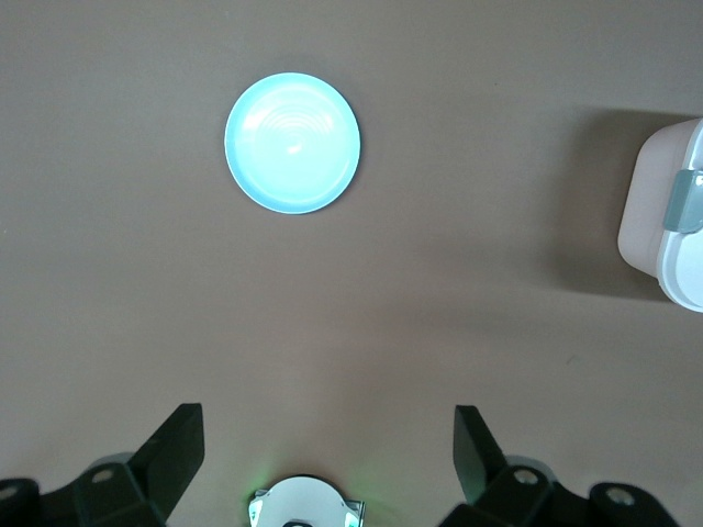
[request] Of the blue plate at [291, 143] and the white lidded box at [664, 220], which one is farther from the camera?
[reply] the blue plate
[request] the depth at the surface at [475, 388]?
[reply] approx. 665 mm
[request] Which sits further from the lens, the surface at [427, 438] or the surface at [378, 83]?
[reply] the surface at [427, 438]
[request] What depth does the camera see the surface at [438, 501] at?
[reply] approx. 715 mm
